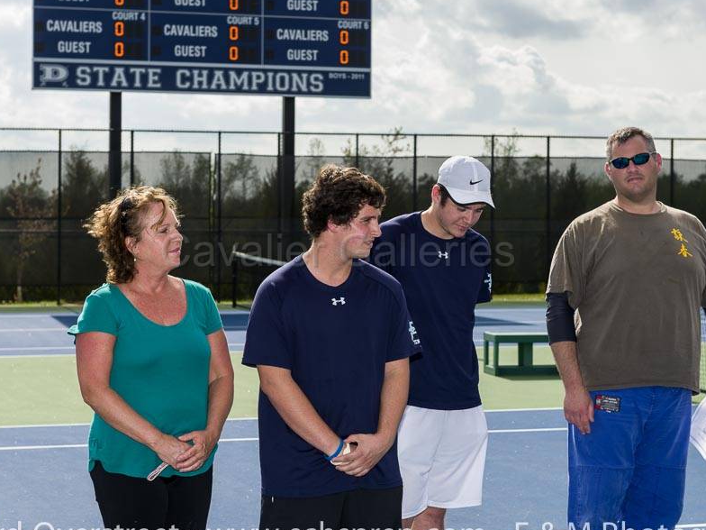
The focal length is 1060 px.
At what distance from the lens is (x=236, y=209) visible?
22.8m

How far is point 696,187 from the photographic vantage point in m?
25.8

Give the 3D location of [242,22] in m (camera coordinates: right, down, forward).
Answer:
(-2.08, -4.57, 19.87)

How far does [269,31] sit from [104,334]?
55.9ft

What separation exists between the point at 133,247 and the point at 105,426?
25.8 inches

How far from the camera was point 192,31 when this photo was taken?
774 inches

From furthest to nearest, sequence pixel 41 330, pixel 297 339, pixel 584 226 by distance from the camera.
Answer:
pixel 41 330
pixel 584 226
pixel 297 339

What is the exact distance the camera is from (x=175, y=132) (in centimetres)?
2209

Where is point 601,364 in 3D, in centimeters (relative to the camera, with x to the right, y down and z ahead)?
(106, 43, 455)

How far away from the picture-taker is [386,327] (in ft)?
12.2

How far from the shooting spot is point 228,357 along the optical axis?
13.5 ft

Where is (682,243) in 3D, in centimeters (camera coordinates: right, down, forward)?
(142, -9, 459)

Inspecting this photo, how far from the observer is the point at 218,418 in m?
3.95

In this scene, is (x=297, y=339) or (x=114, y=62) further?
(x=114, y=62)

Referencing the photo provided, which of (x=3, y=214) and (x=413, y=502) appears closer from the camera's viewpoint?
(x=413, y=502)

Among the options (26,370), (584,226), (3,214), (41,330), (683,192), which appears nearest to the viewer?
(584,226)

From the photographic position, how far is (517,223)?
80.7 feet

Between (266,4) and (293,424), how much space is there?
17320 millimetres

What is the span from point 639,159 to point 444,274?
3.21 feet

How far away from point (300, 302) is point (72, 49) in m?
17.0

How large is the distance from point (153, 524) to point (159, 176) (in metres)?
19.2

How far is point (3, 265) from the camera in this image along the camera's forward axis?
21749mm

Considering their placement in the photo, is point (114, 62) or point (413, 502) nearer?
point (413, 502)
